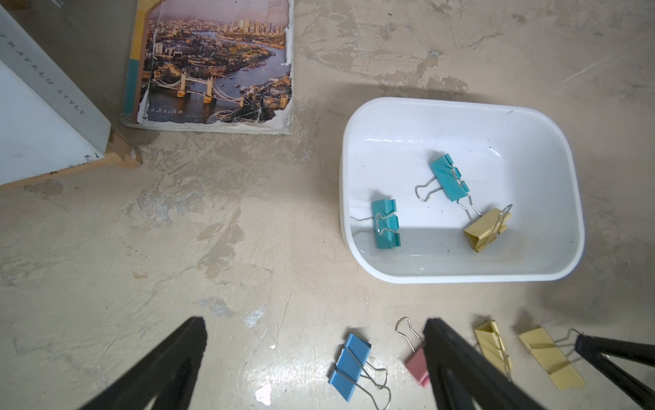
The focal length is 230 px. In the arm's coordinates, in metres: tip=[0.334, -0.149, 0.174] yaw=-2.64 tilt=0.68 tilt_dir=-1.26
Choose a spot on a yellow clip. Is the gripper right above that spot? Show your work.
Yellow clip: at (485, 229)
Spot straight below the gripper: (295, 279)
Error right in the image ≈ 0.214 m
Error up in the image ≈ 0.049 m
Image right, in the arm's axes = (cos(yaw), sin(yaw)) = (cos(-2.64), sin(-2.64)) = (-0.877, -0.481)
Image up, in the arm's axes = (-sin(yaw), cos(yaw)) = (0.481, -0.877)
Move = error right × image right + error up × image up = 0.214 × (-0.877, -0.481) + 0.049 × (0.481, -0.877) = (-0.164, -0.146) m
Goal = tip + move = (0.334, -0.149) + (-0.164, -0.146) = (0.170, -0.295) m
Distance to move = √((-0.164)² + (-0.146)²) = 0.220 m
Lined up (within 0.02 m)? 0.220 ≥ 0.02, so no
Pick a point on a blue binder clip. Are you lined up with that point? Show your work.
Blue binder clip: at (387, 236)
Spot straight below the gripper: (295, 279)
Error right in the image ≈ 0.097 m
Error up in the image ≈ 0.042 m
Image right, in the arm's axes = (cos(yaw), sin(yaw)) = (cos(-2.64), sin(-2.64)) = (-0.877, -0.481)
Image up, in the arm's axes = (-sin(yaw), cos(yaw)) = (0.481, -0.877)
Move = error right × image right + error up × image up = 0.097 × (-0.877, -0.481) + 0.042 × (0.481, -0.877) = (-0.065, -0.083) m
Goal = tip + move = (0.334, -0.149) + (-0.065, -0.083) = (0.269, -0.232) m
Distance to move = √((-0.065)² + (-0.083)²) = 0.105 m
Lined up (within 0.02 m)? 0.105 ≥ 0.02, so no
